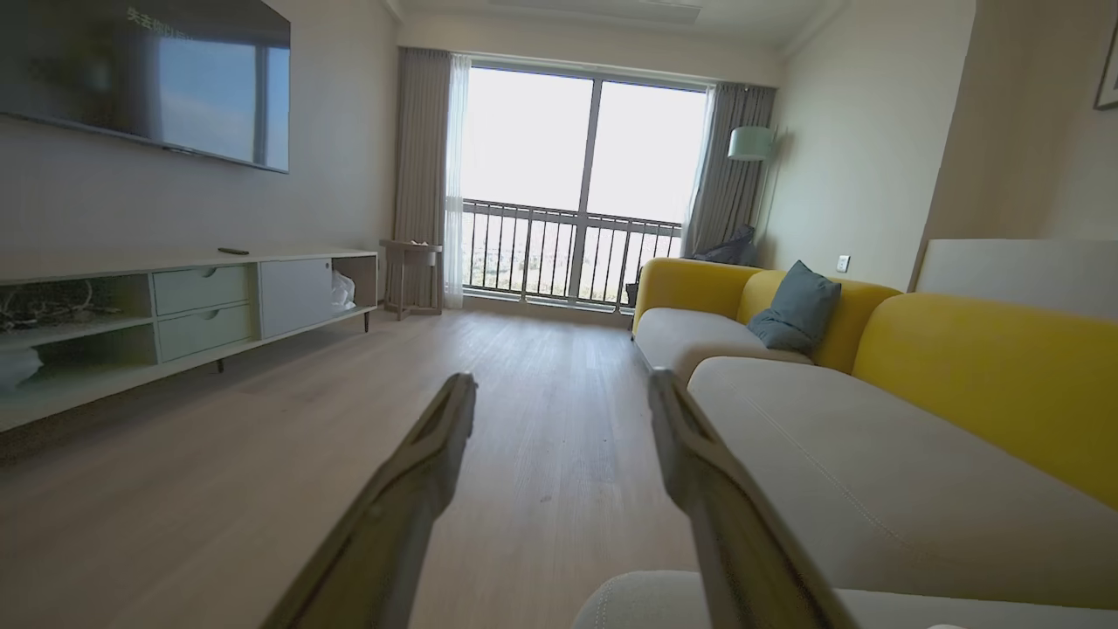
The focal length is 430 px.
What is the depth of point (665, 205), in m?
3.45
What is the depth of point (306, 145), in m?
2.21
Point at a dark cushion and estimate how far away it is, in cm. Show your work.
Location: (790, 324)
Opposite edges: (772, 348), (827, 278)
Apparent span = sqrt((827 - 772)^2 + (348 - 278)^2) = 89 px
Actual span ≈ 32.9 cm
Distance from the camera = focal length * actual span / apparent span = 430 * 32.9 / 89 = 159.0 cm
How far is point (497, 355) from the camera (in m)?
2.38
